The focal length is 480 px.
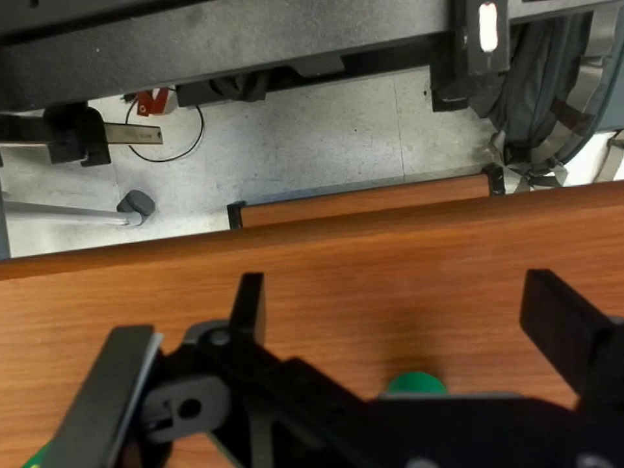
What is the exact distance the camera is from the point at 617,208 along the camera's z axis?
199mm

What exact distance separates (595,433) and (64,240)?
1.16 m

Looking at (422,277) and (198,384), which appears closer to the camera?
(198,384)

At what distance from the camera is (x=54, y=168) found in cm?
105.7

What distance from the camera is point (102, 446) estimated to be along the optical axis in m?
0.08

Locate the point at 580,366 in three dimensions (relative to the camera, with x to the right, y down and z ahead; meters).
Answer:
(0.069, 0.034, 0.122)

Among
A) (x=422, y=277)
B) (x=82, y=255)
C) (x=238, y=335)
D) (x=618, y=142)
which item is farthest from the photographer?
(x=618, y=142)

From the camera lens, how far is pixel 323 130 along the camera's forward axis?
0.95 metres

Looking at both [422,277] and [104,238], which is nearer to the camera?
[422,277]

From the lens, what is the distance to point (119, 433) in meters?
0.08

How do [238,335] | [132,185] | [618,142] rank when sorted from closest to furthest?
[238,335] → [618,142] → [132,185]

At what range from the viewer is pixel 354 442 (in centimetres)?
7.4

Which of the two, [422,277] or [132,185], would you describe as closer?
[422,277]

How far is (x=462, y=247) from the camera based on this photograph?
0.694 ft

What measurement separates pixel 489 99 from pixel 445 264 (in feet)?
2.22

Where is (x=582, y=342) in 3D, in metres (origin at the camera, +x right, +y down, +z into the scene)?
(0.069, 0.028, 0.120)

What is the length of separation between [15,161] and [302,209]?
659mm

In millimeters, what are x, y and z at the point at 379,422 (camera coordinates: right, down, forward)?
(11, 31, 78)

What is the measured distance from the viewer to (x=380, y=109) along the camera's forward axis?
93.2 centimetres

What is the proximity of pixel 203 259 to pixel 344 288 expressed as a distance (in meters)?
0.07

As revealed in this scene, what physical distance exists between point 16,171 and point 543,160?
1.07 meters

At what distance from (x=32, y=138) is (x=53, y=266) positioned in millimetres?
105

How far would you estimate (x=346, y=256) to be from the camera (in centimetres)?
22.0
